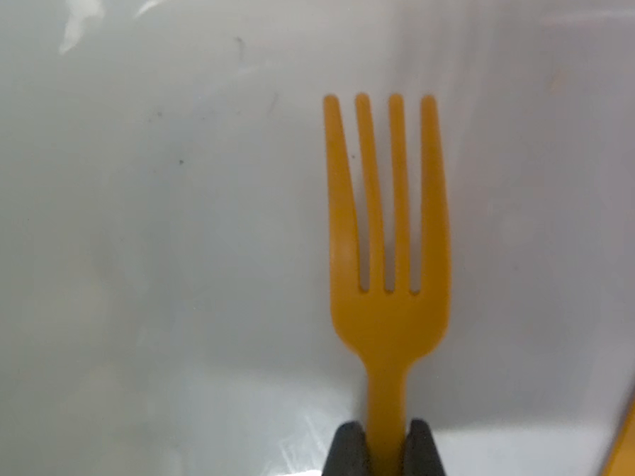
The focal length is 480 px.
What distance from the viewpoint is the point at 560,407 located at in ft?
0.317

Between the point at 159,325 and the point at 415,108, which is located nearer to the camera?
the point at 415,108

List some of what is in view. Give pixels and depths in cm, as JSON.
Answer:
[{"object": "fork", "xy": [390, 321], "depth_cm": 9.2}]

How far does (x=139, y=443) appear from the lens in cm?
11.8

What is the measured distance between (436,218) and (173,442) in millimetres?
74

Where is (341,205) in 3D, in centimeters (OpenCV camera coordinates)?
(0.5, -0.6, 9.1)

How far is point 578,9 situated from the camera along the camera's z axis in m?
0.075

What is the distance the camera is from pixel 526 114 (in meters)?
0.082

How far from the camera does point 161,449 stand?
117 millimetres

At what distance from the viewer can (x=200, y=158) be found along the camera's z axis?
9.4cm

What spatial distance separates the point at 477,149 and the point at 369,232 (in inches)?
1.00

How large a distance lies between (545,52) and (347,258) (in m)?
0.051

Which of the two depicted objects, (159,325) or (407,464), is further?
(159,325)

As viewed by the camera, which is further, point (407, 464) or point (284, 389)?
point (284, 389)

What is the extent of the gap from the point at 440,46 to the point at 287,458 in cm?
8.6

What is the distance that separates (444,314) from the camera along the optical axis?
0.299 ft

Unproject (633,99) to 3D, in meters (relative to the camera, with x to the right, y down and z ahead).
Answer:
(0.058, -0.024, 0.078)

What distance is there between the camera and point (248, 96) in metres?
0.089
